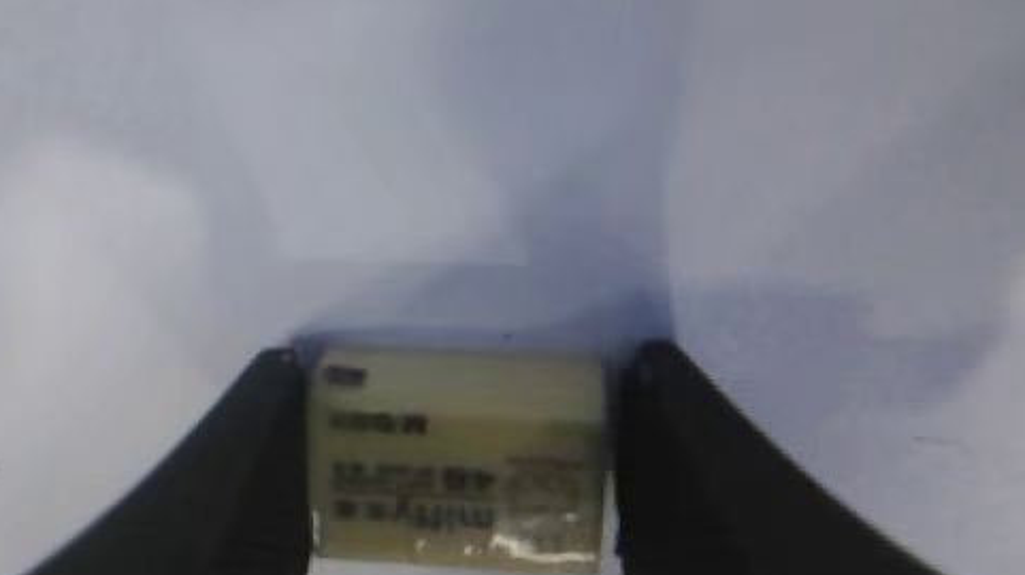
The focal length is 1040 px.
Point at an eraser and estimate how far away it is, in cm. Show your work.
Location: (459, 488)
Edges: (310, 456), (606, 456)
Apparent size = 606 - 310 = 296 px
Real size: about 3.1 cm
Distance = focal length * real size / apparent size = 1040 * 3.1 / 296 = 10.9 cm
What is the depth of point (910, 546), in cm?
12.3
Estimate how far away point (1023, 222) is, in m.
0.107
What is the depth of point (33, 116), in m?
0.113
